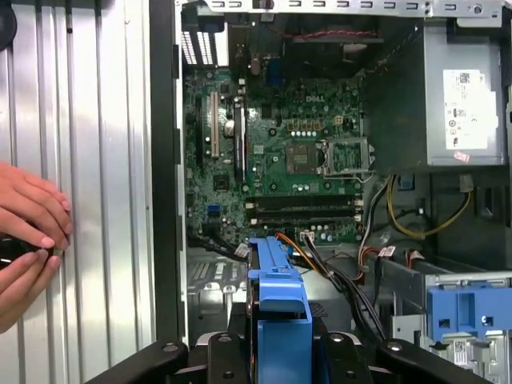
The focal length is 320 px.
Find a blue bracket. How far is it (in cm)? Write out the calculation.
Location: (285, 336)
Edge pixels: (259, 313), (309, 308)
Span in pixels = sqrt((309 - 259)^2 + (313 - 308)^2) = 50 px
Actual span ≈ 2.0 cm
Distance from the camera = focal length * actual span / span in pixels = 320 * 2.0 / 50 = 12.8 cm
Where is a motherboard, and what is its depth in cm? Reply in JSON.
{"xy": [278, 155], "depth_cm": 43.8}
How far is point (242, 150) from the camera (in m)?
0.36
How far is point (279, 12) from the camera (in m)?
0.28
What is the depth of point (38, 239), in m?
0.38
